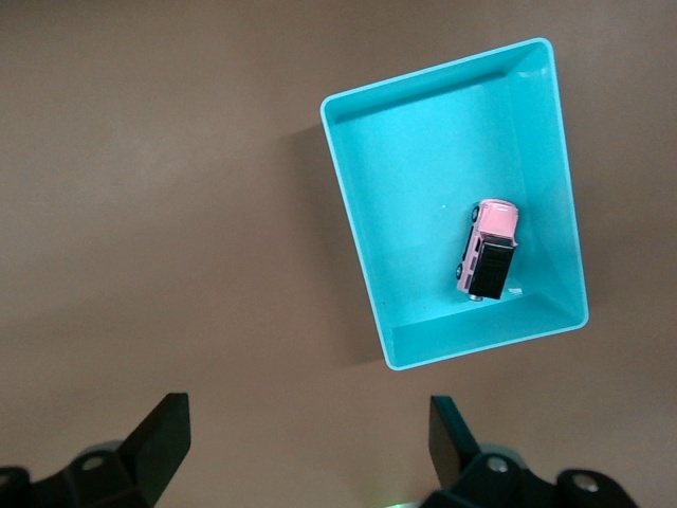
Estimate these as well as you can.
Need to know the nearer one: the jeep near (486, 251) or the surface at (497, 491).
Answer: The surface at (497, 491) is nearer.
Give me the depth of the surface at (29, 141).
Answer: 52.7 centimeters, roughly.
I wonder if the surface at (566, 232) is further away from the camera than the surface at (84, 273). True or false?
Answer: false
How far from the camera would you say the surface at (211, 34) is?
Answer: It's 49.3 centimeters away.
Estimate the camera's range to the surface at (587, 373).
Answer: Maybe 57.5 centimeters.
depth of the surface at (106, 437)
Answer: Roughly 62.0 centimeters from the viewpoint.
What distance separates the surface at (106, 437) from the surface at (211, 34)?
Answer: About 59.7 centimeters apart.
